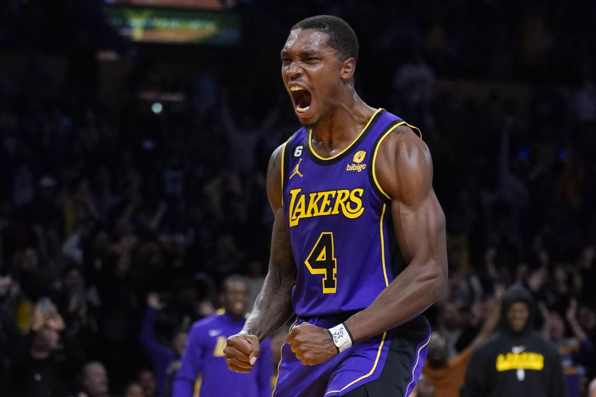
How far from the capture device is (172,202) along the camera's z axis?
24.7 metres

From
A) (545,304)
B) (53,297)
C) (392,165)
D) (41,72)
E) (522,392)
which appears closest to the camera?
(392,165)

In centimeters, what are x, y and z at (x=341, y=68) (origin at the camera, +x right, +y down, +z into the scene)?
(17, -51, 746)

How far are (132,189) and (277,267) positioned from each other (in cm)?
1603

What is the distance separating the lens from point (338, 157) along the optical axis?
7.52 m

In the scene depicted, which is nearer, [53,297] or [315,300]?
[315,300]

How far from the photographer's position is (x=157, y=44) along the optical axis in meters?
30.1

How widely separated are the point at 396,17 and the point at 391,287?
86.6 feet

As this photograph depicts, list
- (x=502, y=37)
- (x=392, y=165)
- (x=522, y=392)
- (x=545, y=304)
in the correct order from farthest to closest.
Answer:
1. (x=502, y=37)
2. (x=545, y=304)
3. (x=522, y=392)
4. (x=392, y=165)

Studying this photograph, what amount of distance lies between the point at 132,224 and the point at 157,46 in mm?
8167

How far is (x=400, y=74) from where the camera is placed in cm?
3028

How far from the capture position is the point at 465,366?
1775 centimetres

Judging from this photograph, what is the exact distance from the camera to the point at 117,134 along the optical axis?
85.0 feet

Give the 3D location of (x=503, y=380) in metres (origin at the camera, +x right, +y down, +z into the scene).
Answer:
(1.58, 1.41, 14.62)

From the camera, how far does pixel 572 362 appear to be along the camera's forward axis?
811 inches

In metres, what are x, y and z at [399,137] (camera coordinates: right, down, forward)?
(0.39, -0.24, 7.29)

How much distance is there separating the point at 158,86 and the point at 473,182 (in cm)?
500

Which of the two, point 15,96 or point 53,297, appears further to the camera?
point 15,96

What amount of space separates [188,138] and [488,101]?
6.57 m

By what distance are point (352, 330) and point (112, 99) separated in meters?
22.7

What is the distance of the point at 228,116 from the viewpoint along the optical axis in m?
27.9

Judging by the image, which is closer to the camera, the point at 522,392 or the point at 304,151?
the point at 304,151

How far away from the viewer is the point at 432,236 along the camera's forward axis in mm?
7059
